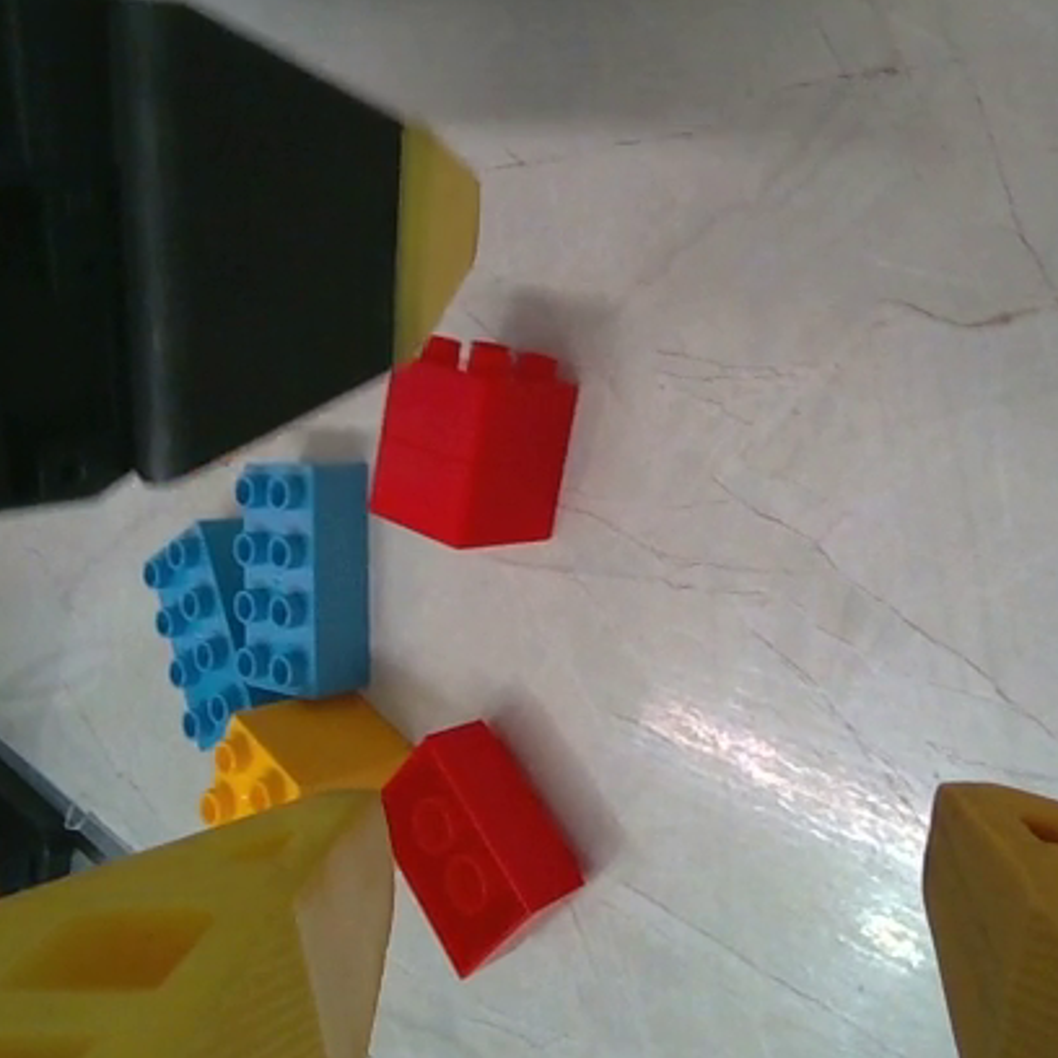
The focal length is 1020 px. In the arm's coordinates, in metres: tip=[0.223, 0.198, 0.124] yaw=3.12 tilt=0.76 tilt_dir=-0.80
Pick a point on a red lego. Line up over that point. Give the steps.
Red lego: at (486, 859)
Spot straight below the gripper: (1000, 669)
Offset right in the image: about -0.113 m
Offset up in the image: about -0.050 m
Image right, in the arm's axes = (cos(yaw), sin(yaw)) = (cos(3.12), sin(3.12)) = (-1.000, 0.022)
Image up, in the arm's axes = (-sin(yaw), cos(yaw)) = (-0.022, -1.000)
Move = offset right * image right + offset up * image up = -0.113 * (-1.000, 0.022) + (-0.050) * (-0.022, -1.000) = (0.114, 0.048) m
Goal = tip + move = (0.223, 0.198) + (0.114, 0.048) = (0.337, 0.246) m
Length of the move = sqrt(0.114^2 + 0.048^2) = 0.124 m
Lined up before moving (within 0.02 m)? 0.124 >= 0.02, so no
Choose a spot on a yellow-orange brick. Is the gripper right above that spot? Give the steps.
Yellow-orange brick: at (283, 753)
Spot straight below the gripper: (1000, 669)
Offset right in the image: about -0.169 m
Offset up in the image: about -0.031 m
Image right, in the arm's axes = (cos(yaw), sin(yaw)) = (cos(3.12), sin(3.12)) = (-1.000, 0.022)
Image up, in the arm's axes = (-sin(yaw), cos(yaw)) = (-0.022, -1.000)
Move = offset right * image right + offset up * image up = -0.169 * (-1.000, 0.022) + (-0.031) * (-0.022, -1.000) = (0.170, 0.027) m
Goal = tip + move = (0.223, 0.198) + (0.170, 0.027) = (0.393, 0.225) m
Length of the move = sqrt(0.170^2 + 0.027^2) = 0.172 m
Lined up (within 0.02 m)? 0.172 >= 0.02, so no
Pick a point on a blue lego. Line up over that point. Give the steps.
Blue lego: at (302, 545)
Spot straight below the gripper: (1000, 669)
Offset right in the image: about -0.179 m
Offset up in the image: about 0.021 m
Image right, in the arm's axes = (cos(yaw), sin(yaw)) = (cos(3.12), sin(3.12)) = (-1.000, 0.022)
Image up, in the arm's axes = (-sin(yaw), cos(yaw)) = (-0.022, -1.000)
Move = offset right * image right + offset up * image up = -0.179 * (-1.000, 0.022) + 0.021 * (-0.022, -1.000) = (0.179, -0.025) m
Goal = tip + move = (0.223, 0.198) + (0.179, -0.025) = (0.402, 0.173) m
Length of the move = sqrt(0.179^2 + (-0.025)^2) = 0.181 m
Lined up before moving (within 0.02 m)? 0.181 >= 0.02, so no
